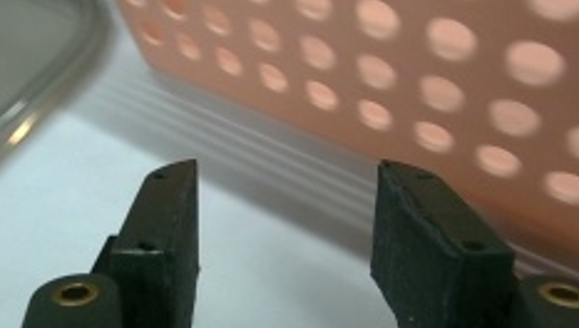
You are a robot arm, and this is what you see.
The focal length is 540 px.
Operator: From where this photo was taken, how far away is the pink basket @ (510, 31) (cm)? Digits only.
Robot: 9.6
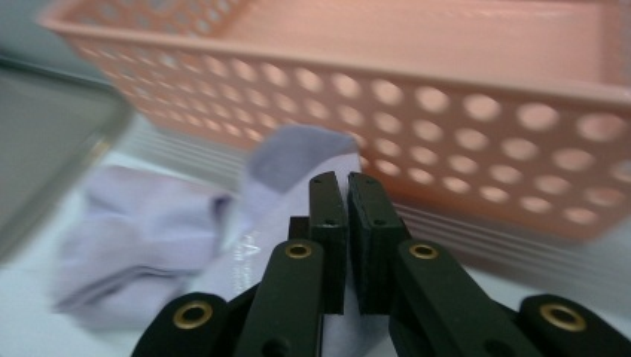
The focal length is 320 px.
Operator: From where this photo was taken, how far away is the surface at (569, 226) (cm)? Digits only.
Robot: 12.9
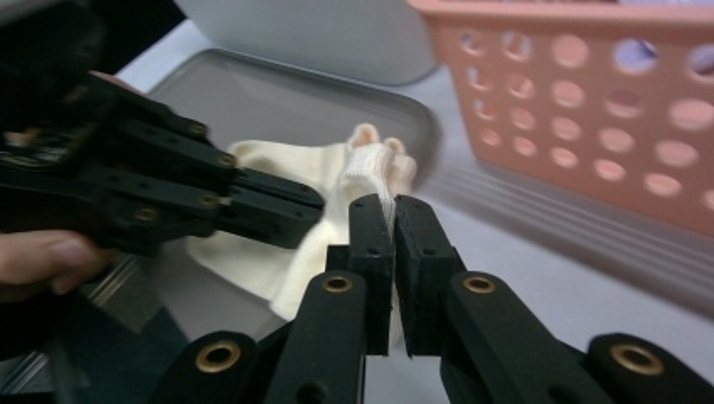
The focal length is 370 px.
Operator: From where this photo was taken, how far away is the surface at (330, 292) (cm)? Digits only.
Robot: 6.9
